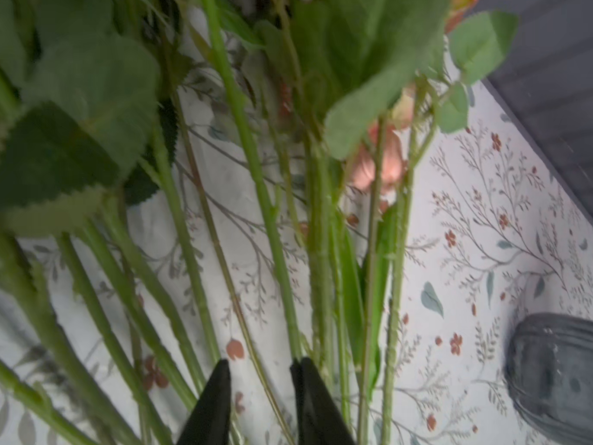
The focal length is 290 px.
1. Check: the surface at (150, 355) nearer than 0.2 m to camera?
yes
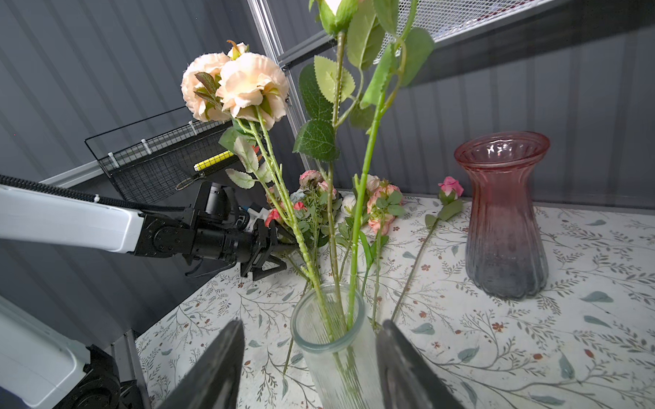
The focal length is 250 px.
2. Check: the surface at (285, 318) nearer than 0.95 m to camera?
yes
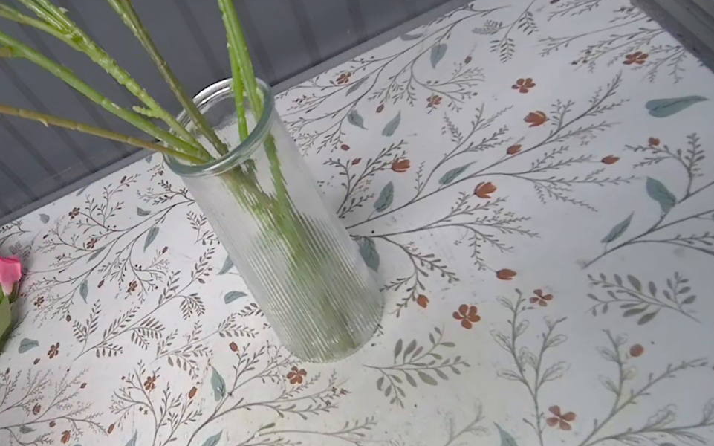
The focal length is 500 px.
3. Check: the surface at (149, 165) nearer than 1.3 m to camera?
yes
